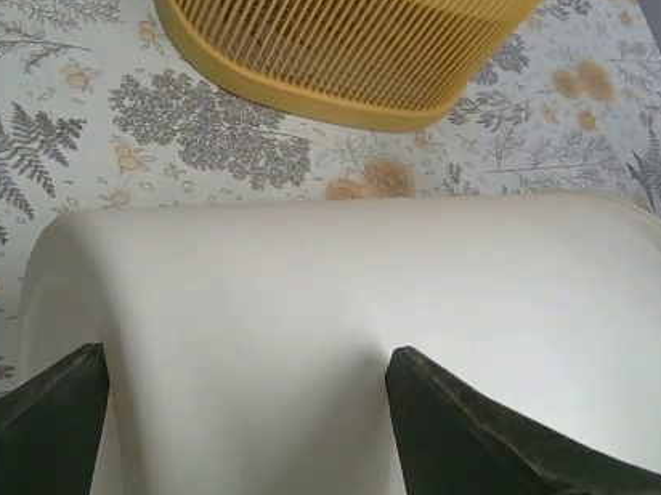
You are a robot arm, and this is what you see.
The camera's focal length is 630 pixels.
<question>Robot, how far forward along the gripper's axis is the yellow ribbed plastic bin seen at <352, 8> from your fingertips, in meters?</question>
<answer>0.267 m</answer>
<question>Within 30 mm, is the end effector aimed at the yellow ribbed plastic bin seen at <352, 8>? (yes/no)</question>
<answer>No</answer>
